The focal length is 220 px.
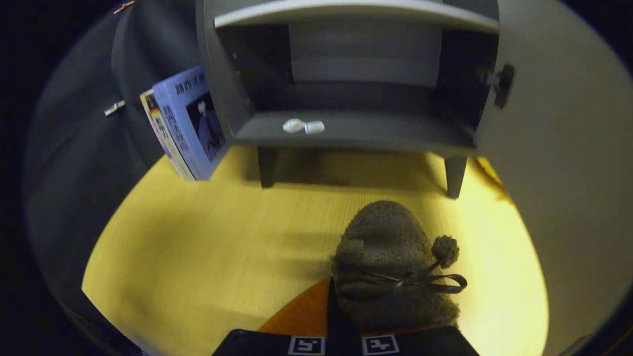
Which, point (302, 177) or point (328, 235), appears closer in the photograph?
point (328, 235)

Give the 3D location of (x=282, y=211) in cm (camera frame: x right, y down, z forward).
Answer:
(-4.9, 5.5, 30.7)

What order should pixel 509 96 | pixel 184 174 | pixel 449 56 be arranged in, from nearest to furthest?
1. pixel 509 96
2. pixel 449 56
3. pixel 184 174

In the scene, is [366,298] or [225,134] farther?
[225,134]

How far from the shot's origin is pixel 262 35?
29.2 centimetres

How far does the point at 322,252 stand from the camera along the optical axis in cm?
25.0

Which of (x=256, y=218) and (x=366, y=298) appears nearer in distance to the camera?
(x=366, y=298)

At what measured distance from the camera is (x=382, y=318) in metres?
0.080

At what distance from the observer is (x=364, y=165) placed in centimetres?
36.3

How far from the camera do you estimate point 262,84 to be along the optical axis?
0.337 m

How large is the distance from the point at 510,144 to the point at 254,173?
0.379 metres

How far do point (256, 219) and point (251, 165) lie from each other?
147 millimetres

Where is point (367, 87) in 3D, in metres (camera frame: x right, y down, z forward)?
(0.095, -0.206, 0.393)

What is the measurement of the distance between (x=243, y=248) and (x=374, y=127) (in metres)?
0.246

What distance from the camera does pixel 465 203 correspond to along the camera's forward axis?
27.1 cm

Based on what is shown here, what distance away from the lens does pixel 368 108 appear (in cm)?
30.8

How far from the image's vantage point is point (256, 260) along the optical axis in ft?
0.823

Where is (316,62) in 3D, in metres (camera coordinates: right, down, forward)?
(-0.009, -0.298, 0.434)

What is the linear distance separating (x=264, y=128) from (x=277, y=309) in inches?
10.11

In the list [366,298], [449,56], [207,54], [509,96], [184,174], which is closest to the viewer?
[366,298]

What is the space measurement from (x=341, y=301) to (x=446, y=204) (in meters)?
0.249

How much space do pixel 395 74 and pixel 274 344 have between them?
51.7 centimetres

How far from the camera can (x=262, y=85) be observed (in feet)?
1.114
